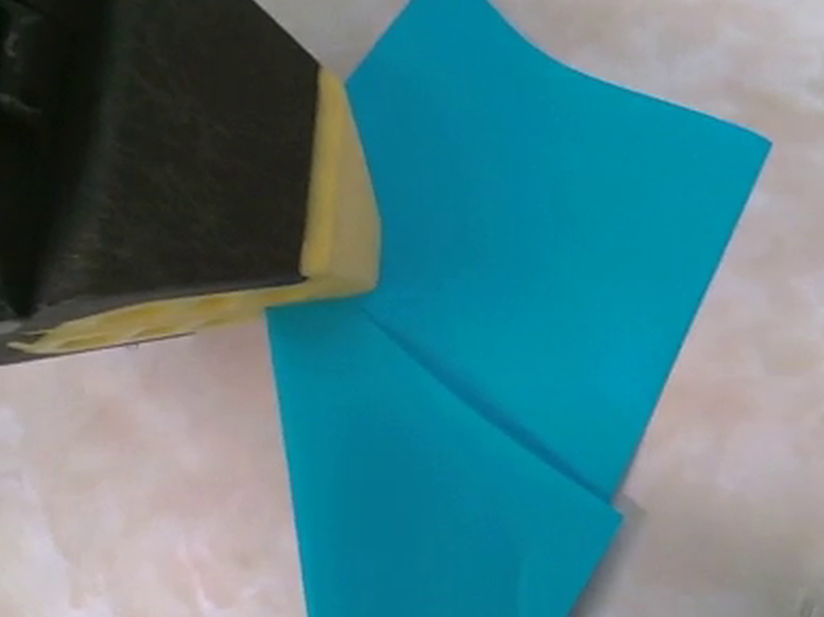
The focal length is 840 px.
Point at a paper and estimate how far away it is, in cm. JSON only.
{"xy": [612, 245], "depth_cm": 19.9}
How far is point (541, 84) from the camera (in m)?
0.22
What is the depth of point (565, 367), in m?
0.19
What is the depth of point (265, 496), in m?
0.20
